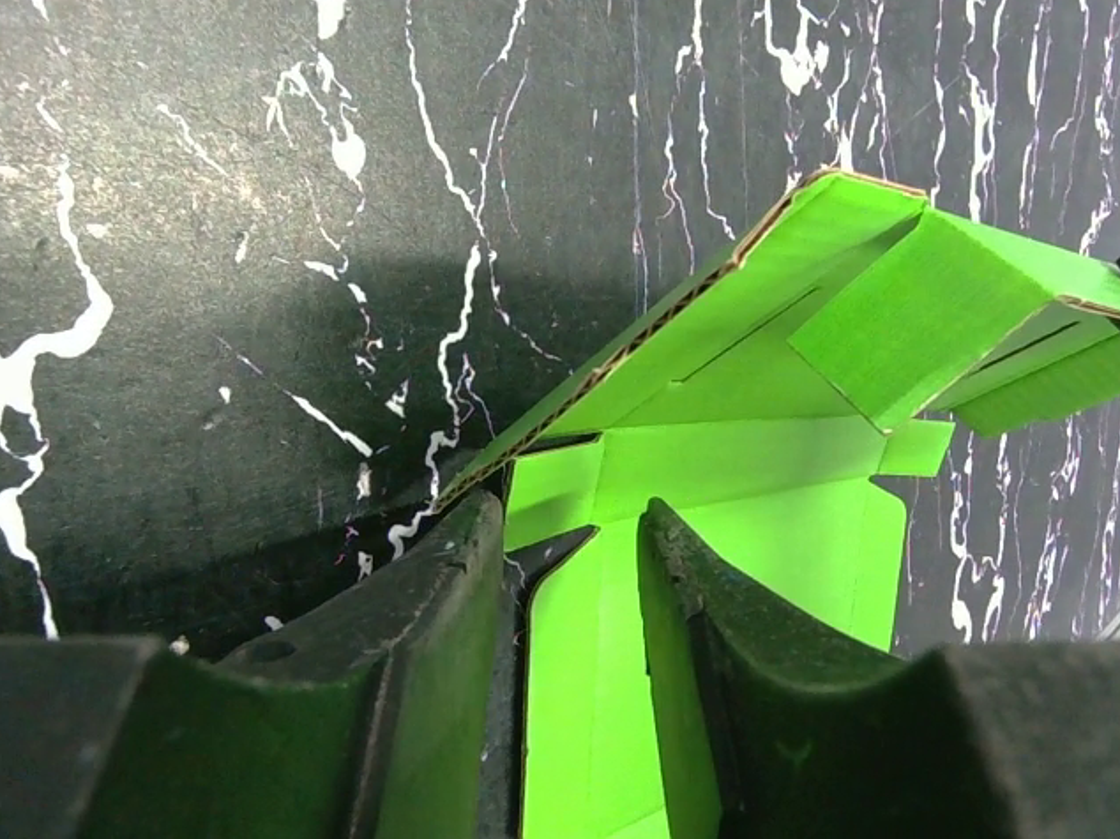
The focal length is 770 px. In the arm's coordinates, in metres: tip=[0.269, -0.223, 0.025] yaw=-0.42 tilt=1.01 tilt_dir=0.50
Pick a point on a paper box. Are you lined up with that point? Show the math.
Paper box: at (832, 327)
Going straight down, the gripper lands at: (550, 509)
Error right in the picture ~ 0.002 m
Error up in the picture ~ 0.036 m
Picture right, in the arm's axes = (cos(yaw), sin(yaw)) = (cos(-0.42), sin(-0.42)) = (0.913, -0.408)
Picture up, in the arm's axes = (-sin(yaw), cos(yaw)) = (0.408, 0.913)
Move = error right * picture right + error up * picture up = 0.002 * (0.913, -0.408) + 0.036 * (0.408, 0.913) = (0.017, 0.032) m
Goal = tip + move = (0.269, -0.223) + (0.017, 0.032) = (0.286, -0.191) m
Distance to move = sqrt(0.017**2 + 0.032**2) = 0.036 m
Lined up (within 0.02 m)? 0.036 >= 0.02, so no
